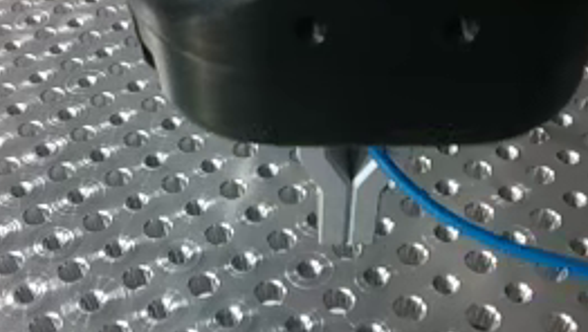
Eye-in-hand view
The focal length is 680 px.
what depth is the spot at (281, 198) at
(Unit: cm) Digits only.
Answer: 22.6
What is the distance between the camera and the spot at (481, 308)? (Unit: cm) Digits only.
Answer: 19.2
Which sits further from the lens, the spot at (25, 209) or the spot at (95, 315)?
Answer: spot at (25, 209)
